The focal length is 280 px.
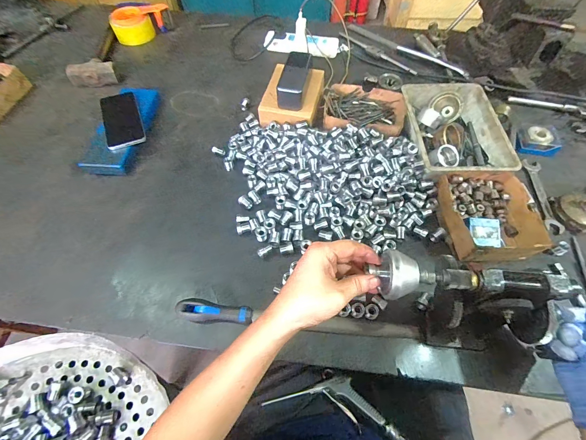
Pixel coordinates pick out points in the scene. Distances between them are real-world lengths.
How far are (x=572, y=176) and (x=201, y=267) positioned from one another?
0.785m

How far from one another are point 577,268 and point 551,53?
0.541 meters

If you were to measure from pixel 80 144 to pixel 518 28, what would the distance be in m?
1.112

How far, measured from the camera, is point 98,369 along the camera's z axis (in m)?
0.451

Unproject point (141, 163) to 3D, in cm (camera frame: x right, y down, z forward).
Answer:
(-31.9, -11.9, 60.0)

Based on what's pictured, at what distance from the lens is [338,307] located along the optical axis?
0.886 feet

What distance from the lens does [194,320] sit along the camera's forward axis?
0.432 metres

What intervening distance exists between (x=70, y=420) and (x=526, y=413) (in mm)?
1168

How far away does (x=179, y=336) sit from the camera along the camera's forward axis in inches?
16.97

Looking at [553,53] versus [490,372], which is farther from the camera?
[553,53]

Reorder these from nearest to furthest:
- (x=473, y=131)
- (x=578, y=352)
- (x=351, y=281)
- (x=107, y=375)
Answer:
(x=351, y=281)
(x=578, y=352)
(x=107, y=375)
(x=473, y=131)

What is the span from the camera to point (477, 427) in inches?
35.16

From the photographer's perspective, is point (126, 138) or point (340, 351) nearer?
point (340, 351)

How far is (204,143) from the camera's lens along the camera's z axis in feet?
2.102

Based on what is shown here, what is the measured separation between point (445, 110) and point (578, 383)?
551 mm

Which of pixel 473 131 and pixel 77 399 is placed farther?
pixel 473 131

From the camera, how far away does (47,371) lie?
0.447 meters

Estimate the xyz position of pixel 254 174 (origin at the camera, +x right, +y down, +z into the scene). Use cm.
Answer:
(-7.7, -9.2, 57.3)

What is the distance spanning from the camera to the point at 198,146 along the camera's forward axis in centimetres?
64.0

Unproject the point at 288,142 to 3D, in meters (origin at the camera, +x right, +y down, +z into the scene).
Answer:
(-0.009, -0.157, 0.580)

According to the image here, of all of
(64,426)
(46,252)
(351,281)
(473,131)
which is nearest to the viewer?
(351,281)

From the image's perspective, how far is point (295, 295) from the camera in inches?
10.95

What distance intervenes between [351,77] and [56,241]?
2.640 ft
